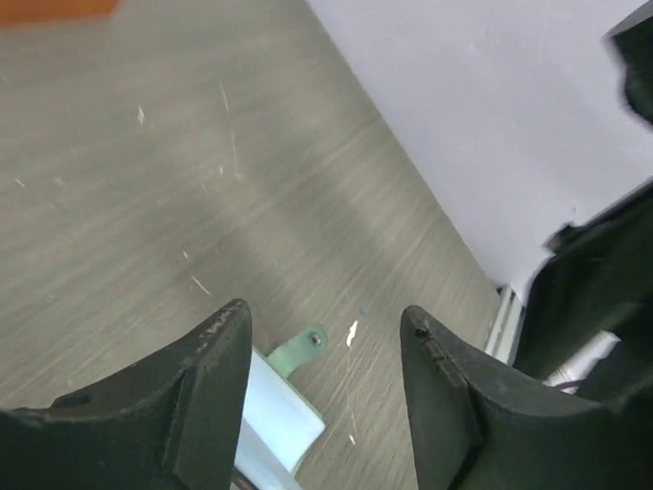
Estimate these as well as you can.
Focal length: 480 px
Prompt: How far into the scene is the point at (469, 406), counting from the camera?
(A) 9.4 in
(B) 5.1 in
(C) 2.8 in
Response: (C) 2.8 in

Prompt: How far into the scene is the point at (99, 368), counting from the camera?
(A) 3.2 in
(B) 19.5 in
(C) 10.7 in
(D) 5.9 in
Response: (C) 10.7 in

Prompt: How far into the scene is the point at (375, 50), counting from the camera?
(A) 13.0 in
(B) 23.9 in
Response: (B) 23.9 in

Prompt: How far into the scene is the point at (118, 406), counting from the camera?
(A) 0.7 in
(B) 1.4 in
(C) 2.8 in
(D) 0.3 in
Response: (C) 2.8 in

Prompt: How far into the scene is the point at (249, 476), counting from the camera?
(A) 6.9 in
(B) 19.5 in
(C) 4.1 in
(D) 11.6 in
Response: (D) 11.6 in

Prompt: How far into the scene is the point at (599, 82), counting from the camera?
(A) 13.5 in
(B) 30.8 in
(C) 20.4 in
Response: (C) 20.4 in

